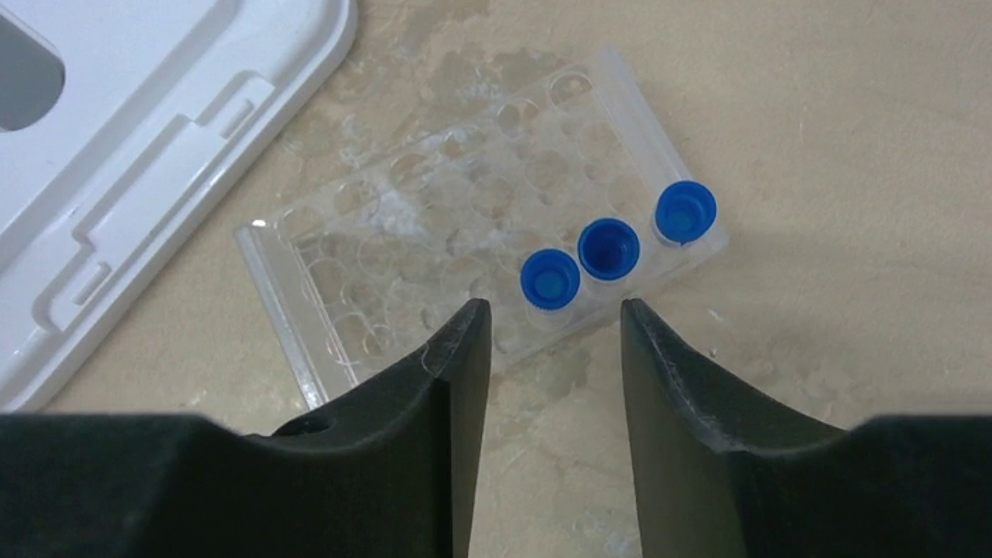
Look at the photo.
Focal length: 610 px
Input: Would a move to the left bring the gripper in line with the white lid at pixel (111, 87)?
(1) Yes
(2) No
Output: (1)
Input: How far does the camera sit from the white lid at pixel (111, 87)?
(1) 215 mm
(2) 138 mm
Output: (1)
